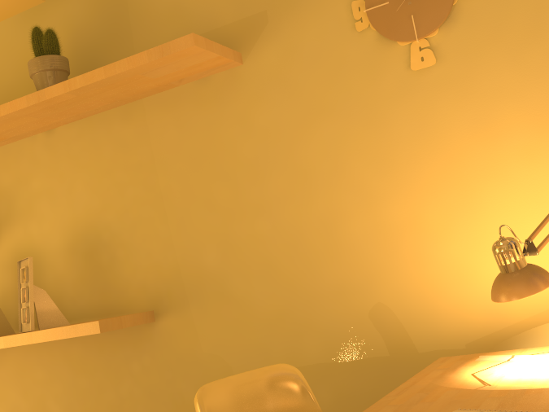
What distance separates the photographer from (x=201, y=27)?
2.50 meters

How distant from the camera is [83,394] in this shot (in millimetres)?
2705

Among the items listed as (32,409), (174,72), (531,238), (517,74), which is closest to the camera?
(531,238)

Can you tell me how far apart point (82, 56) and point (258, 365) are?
1.34 meters

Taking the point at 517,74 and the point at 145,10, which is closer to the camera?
the point at 517,74

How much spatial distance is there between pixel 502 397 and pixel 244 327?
118cm

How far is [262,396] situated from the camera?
6.08 feet

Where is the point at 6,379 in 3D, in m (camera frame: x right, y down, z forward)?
(-1.08, 0.70, 2.88)

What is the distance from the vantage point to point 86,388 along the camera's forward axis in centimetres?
270

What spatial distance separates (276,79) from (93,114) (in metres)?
0.77

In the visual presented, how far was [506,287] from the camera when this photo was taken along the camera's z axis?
157cm

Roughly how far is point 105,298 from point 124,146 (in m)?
0.57

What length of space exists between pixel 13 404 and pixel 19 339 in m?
0.56

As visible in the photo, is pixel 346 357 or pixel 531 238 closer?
pixel 531 238

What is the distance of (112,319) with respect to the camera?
2361 mm

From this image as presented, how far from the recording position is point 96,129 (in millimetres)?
2698

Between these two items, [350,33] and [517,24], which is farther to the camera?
[350,33]

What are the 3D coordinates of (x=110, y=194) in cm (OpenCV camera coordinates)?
(-61, -4, 266)

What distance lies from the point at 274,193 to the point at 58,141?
96 cm

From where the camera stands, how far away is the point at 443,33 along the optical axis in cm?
213

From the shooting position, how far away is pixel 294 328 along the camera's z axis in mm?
2323

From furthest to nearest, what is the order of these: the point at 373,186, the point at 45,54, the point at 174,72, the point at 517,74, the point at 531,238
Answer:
the point at 45,54 > the point at 174,72 > the point at 373,186 > the point at 517,74 > the point at 531,238

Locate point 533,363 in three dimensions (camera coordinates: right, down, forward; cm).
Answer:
(59, 36, 166)
